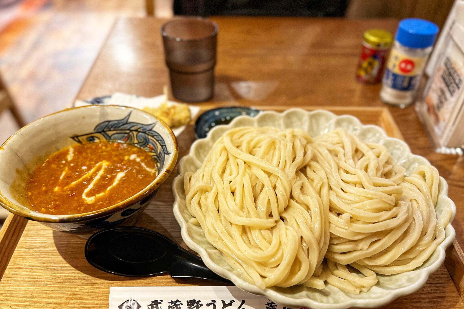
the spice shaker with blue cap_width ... 4.2 cm
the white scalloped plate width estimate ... 21.9 cm
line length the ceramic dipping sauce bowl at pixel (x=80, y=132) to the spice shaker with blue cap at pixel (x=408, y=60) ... 38.0 cm
